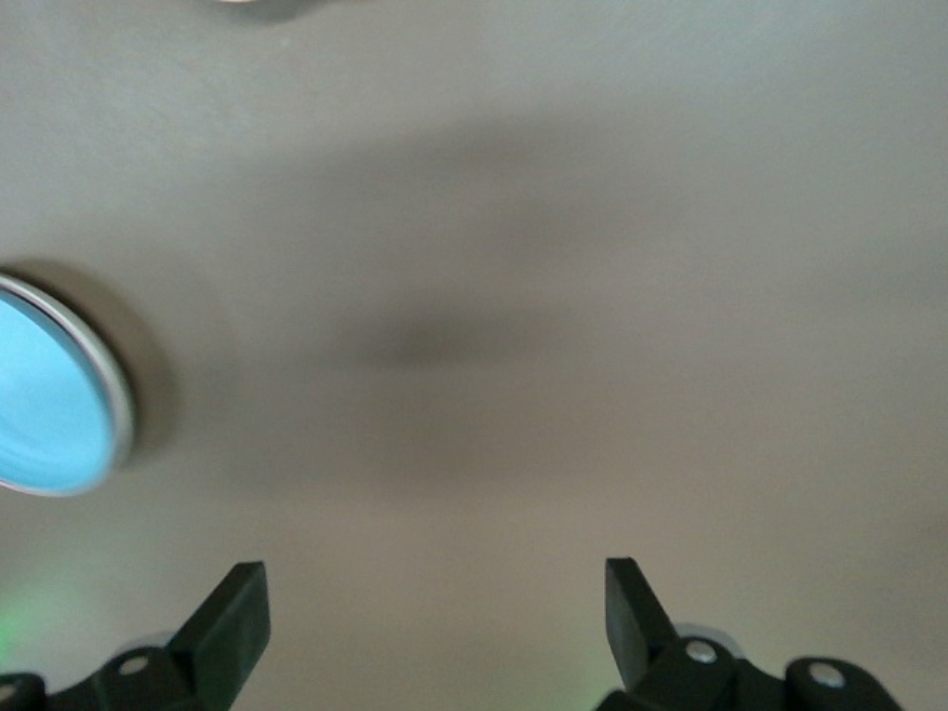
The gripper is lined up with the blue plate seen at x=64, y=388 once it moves 0.32 m to the left and 0.00 m up.
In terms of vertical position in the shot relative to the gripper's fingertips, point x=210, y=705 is further down.
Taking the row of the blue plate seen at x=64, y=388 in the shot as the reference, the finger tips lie below it.
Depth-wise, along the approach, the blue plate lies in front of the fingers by 0.29 m.
